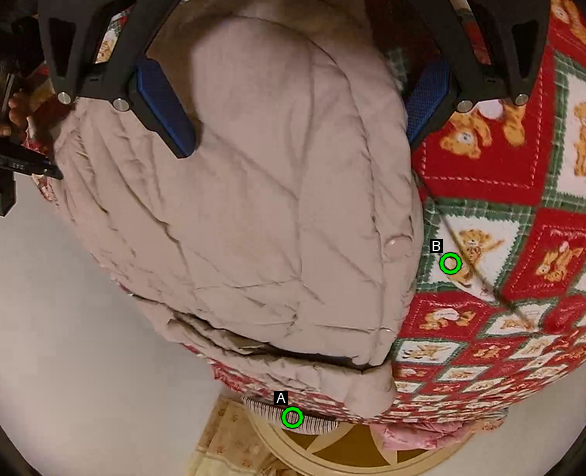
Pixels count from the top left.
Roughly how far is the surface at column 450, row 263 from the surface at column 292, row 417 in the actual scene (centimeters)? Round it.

Approximately 148 cm.

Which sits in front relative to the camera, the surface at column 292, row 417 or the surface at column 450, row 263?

The surface at column 450, row 263.

